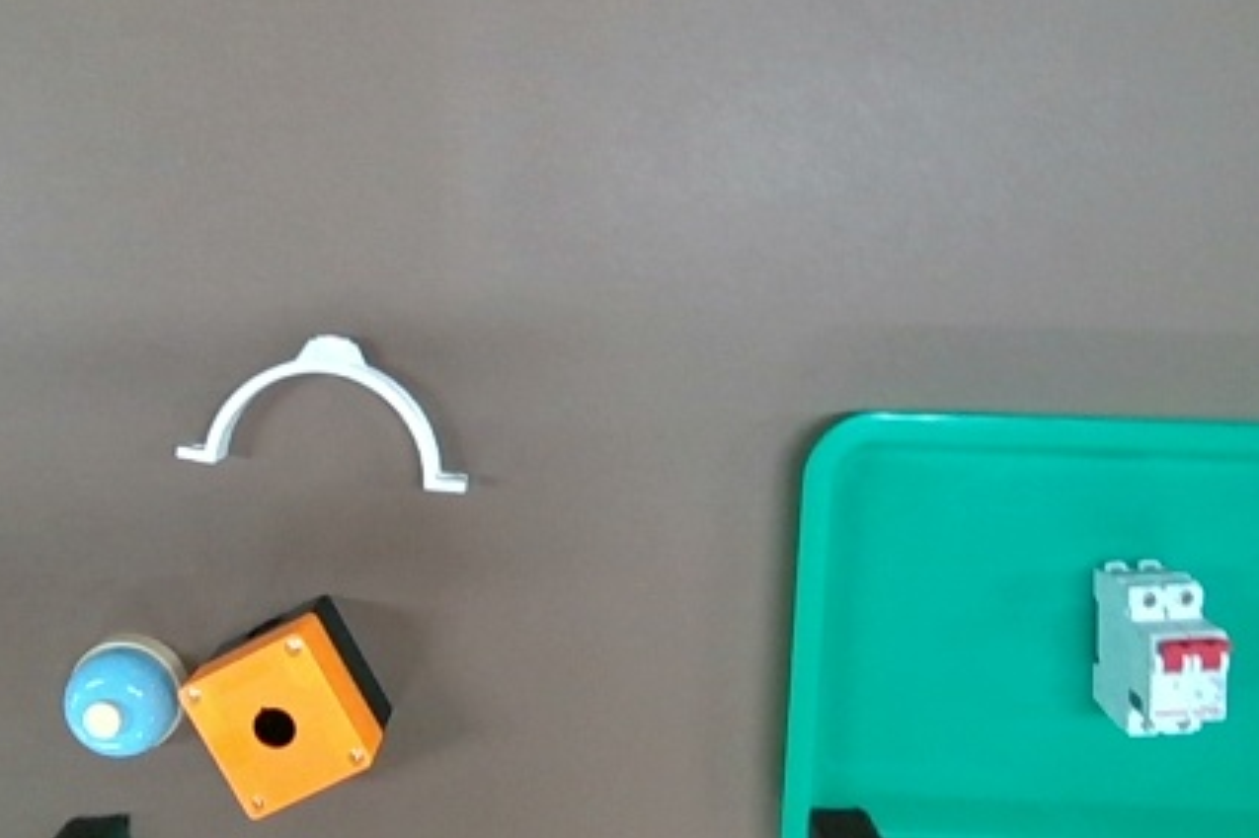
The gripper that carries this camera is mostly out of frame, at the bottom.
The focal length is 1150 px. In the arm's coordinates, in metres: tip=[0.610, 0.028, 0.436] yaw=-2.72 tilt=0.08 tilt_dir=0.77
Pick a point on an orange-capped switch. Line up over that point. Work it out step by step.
Orange-capped switch: at (285, 706)
Going straight down, the gripper lands at: (580, 409)
Error right in the image ~ -0.145 m
Error up in the image ~ -0.139 m
Image right, in the arm's axes = (cos(yaw), sin(yaw)) = (cos(-2.72), sin(-2.72)) = (-0.912, -0.409)
Image up, in the arm's axes = (-sin(yaw), cos(yaw)) = (0.409, -0.912)
Move = error right * image right + error up * image up = -0.145 * (-0.912, -0.409) + (-0.139) * (0.409, -0.912) = (0.075, 0.186) m
Target = tip + move = (0.610, 0.028) + (0.075, 0.186) = (0.685, 0.214) m
Distance to move = sqrt(0.075**2 + 0.186**2) = 0.201 m
Lined up already (within 0.02 m)? 0.201 >= 0.02, so no
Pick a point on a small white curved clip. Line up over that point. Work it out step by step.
Small white curved clip: at (333, 353)
Going straight down, the gripper lands at: (580, 409)
Error right in the image ~ -0.126 m
Error up in the image ~ 0.032 m
Image right, in the arm's axes = (cos(yaw), sin(yaw)) = (cos(-2.72), sin(-2.72)) = (-0.912, -0.409)
Image up, in the arm's axes = (-sin(yaw), cos(yaw)) = (0.409, -0.912)
Move = error right * image right + error up * image up = -0.126 * (-0.912, -0.409) + 0.032 * (0.409, -0.912) = (0.128, 0.022) m
Target = tip + move = (0.610, 0.028) + (0.128, 0.022) = (0.738, 0.050) m
Distance to move = sqrt(0.128**2 + 0.022**2) = 0.130 m
Lined up already (within 0.02 m)? 0.130 >= 0.02, so no
